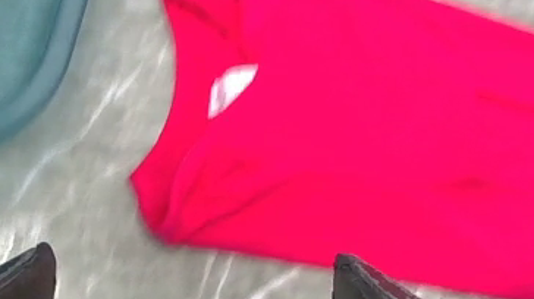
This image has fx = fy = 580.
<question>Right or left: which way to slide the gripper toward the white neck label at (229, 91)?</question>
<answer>right</answer>
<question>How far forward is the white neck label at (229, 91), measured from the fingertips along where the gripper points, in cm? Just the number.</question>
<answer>25</answer>
